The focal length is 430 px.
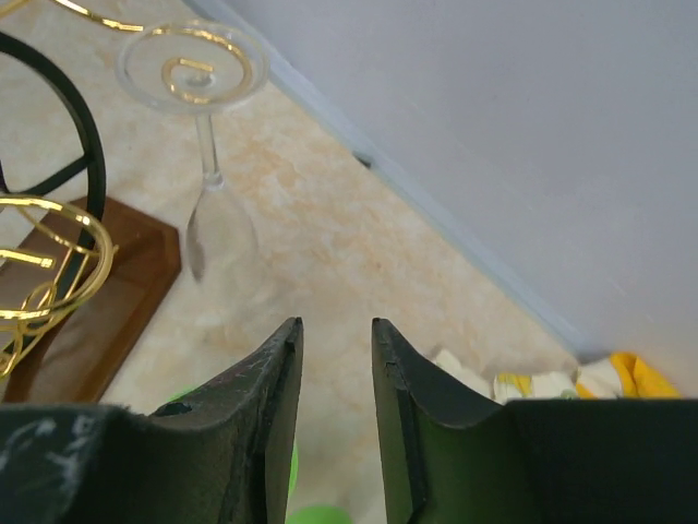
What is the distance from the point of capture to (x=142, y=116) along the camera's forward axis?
480 millimetres

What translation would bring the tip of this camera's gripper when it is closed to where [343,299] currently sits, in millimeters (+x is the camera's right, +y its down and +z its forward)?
(-2, 15, 290)

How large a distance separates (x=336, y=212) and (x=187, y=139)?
0.19m

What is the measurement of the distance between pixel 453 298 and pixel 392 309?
7.1 cm

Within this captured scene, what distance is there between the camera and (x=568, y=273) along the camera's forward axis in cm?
43.5

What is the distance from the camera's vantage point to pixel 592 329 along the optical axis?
1.495ft

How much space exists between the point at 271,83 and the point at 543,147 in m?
0.34

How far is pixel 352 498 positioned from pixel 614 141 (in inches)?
14.18

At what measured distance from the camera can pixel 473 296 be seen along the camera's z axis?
0.47 meters

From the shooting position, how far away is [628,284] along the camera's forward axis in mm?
391

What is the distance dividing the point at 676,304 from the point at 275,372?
40.8 cm

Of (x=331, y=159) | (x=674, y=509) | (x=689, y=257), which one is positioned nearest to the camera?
(x=674, y=509)

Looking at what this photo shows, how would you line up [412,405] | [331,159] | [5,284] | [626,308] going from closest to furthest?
[412,405] → [5,284] → [626,308] → [331,159]

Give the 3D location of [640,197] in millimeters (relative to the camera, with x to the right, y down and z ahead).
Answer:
(230, -54, 333)

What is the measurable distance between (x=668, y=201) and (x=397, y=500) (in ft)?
1.13

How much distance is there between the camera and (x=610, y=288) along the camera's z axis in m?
0.41

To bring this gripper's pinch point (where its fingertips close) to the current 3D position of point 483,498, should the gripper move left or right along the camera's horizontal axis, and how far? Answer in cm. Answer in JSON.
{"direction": "right", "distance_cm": 1.8}

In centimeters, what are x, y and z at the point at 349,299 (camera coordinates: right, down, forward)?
(0.1, 3.5, 44.0)

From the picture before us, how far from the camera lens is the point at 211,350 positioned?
0.40m

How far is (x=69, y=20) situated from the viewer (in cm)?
51.3

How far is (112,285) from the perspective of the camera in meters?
0.39

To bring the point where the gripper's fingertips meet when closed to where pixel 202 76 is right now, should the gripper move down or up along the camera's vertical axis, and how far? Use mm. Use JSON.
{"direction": "up", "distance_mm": 113}

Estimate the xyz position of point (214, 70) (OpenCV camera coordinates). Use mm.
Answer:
(-67, -96, 210)

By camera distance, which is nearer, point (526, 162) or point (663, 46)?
point (663, 46)

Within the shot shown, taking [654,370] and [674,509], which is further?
[654,370]

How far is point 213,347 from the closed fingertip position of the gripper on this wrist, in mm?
282

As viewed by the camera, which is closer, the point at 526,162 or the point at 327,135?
the point at 526,162
